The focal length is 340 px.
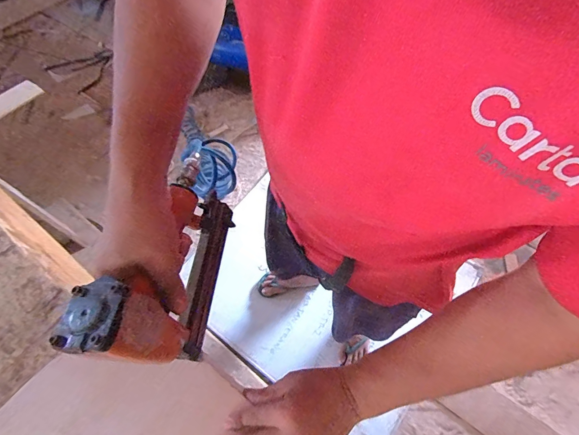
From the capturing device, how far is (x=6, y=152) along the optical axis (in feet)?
4.689

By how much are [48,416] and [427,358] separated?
426mm

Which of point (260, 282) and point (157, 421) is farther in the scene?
point (260, 282)

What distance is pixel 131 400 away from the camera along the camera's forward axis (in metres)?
0.419

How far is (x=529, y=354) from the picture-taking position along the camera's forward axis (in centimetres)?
27.7

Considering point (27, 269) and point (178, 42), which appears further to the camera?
point (27, 269)

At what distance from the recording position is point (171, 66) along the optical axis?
0.343m

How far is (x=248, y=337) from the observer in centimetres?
123.4

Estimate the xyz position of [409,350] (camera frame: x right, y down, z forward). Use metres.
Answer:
(0.126, 0.137, 0.345)

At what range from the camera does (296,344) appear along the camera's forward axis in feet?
3.990

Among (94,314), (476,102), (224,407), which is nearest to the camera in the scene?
(476,102)

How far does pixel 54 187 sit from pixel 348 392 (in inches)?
63.48

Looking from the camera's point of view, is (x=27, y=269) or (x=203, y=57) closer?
(x=203, y=57)

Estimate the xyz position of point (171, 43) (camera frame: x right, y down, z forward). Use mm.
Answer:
(-111, -166, 336)

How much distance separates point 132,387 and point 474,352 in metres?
0.385

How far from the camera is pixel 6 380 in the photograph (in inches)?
19.72

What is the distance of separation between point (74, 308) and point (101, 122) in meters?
1.776

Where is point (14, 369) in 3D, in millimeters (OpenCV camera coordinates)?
(-377, 211, 507)

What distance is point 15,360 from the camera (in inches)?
20.15

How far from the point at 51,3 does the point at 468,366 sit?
2860mm

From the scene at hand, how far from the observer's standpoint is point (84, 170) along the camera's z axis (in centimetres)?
164.7

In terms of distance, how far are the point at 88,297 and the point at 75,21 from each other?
2.485 m

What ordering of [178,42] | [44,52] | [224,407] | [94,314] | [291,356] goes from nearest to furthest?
[94,314] < [178,42] < [224,407] < [291,356] < [44,52]
